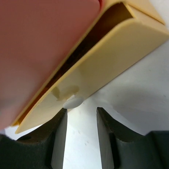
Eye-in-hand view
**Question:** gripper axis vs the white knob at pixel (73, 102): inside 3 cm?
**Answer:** Yes.

